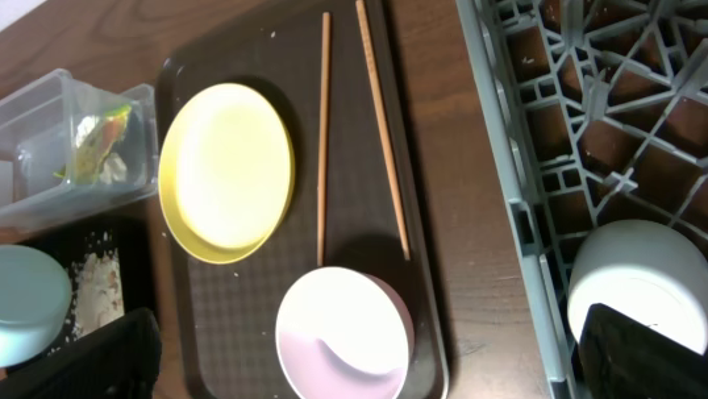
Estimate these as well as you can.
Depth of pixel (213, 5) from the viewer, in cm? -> Around 48.5 centimetres.
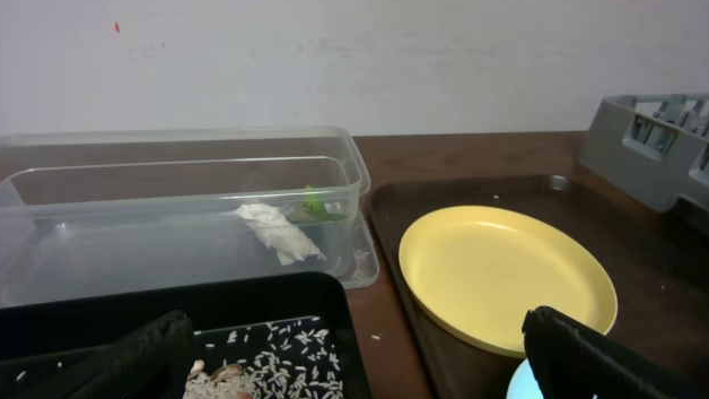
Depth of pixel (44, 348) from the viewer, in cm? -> Around 25.4 centimetres.
